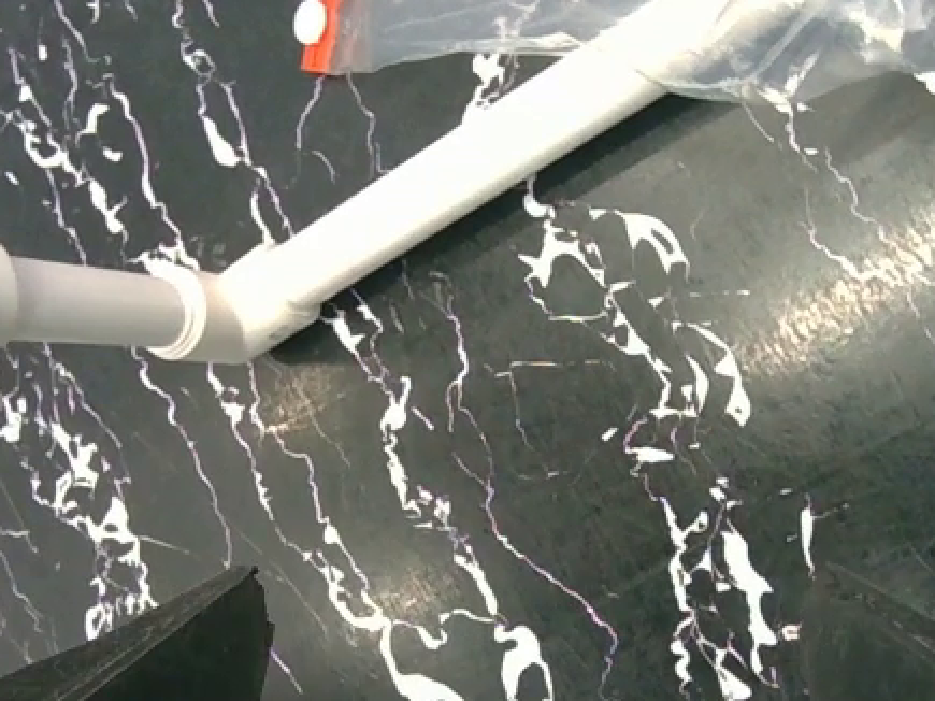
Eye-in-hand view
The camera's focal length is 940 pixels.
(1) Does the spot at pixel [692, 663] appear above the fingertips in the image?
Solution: no
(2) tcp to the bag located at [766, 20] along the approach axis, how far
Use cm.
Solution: 18.8 cm
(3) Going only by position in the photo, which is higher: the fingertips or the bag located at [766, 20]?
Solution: the bag located at [766, 20]
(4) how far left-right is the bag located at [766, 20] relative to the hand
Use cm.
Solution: right by 6.9 cm
